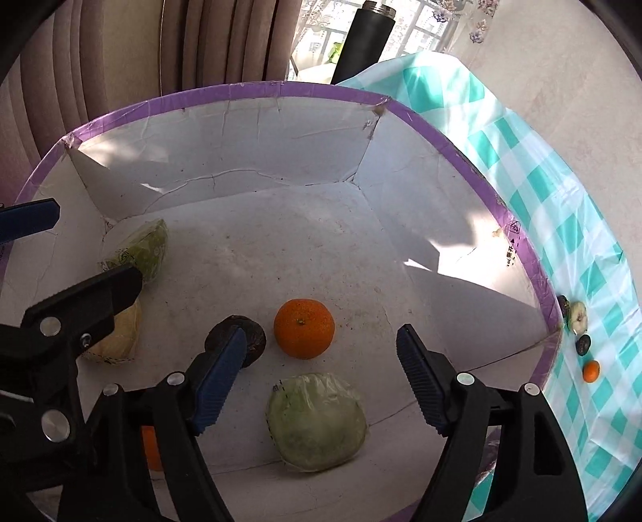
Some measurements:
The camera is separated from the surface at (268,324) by one hundred eighty-two millimetres.
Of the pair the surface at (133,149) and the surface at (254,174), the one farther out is the surface at (254,174).
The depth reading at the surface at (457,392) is sixty-eight millimetres.
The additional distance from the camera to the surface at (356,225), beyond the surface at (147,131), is one hundred eleven millimetres.
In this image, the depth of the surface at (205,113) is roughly one hundred fifty-six millimetres.
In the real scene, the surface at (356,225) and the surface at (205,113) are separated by one hundred eighty millimetres, point to point.
